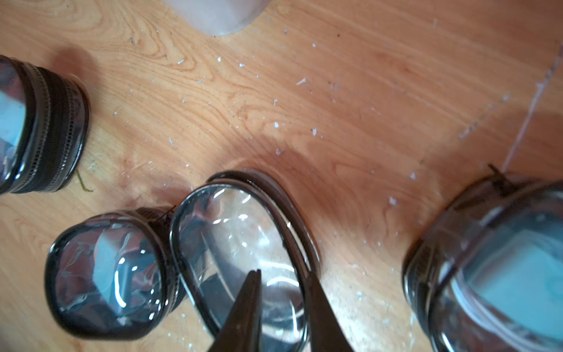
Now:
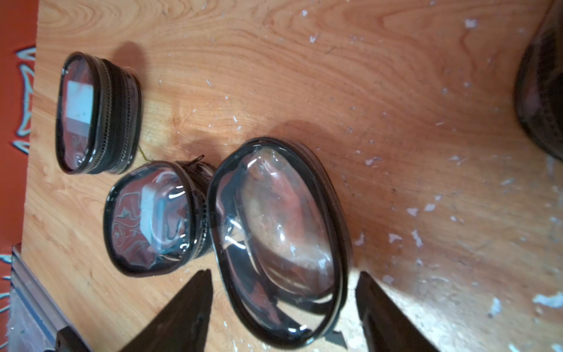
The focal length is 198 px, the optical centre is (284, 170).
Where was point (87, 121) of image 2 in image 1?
[13, 143]
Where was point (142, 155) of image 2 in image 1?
[80, 182]
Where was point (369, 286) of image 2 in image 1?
on the gripper
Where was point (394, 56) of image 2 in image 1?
[336, 199]
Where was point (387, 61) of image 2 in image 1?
[330, 200]
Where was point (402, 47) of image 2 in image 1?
[343, 194]
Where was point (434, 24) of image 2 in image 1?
[368, 188]
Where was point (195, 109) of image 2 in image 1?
[152, 162]
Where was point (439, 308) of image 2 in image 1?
out of view
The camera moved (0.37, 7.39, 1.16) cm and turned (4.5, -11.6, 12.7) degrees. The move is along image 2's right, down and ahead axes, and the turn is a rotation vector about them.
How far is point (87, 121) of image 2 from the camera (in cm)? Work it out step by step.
Match in image 1: (13, 143)
Lens distortion: small
With the camera's turn undone = (13, 143) rotated by (-4.5, 11.6, -12.7) degrees = (105, 207)
Parallax in y = 207 - 121 = 86 px
Pixels from centre = 207 - 170 = 37 px
Depth = (focal length × move down - pixels from centre × move ahead) / parallax = (198 × 7.39 - 37 × 1.16) / 86 = (1463.22 - 42.92) / 86 = 1420.3 / 86 = 16.5 cm
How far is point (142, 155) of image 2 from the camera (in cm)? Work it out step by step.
Match in image 1: (80, 182)
Lens distortion: small
With the camera's turn undone = (80, 182) rotated by (-4.5, 11.6, -12.7) degrees = (154, 229)
Parallax in y = 229 - 155 = 74 px
Pixels from centre = 229 - 170 = 59 px
Depth = (focal length × move down - pixels from centre × move ahead) / parallax = (198 × 7.39 - 59 × 1.16) / 74 = (1463.22 - 68.44) / 74 = 1394.78 / 74 = 18.8 cm
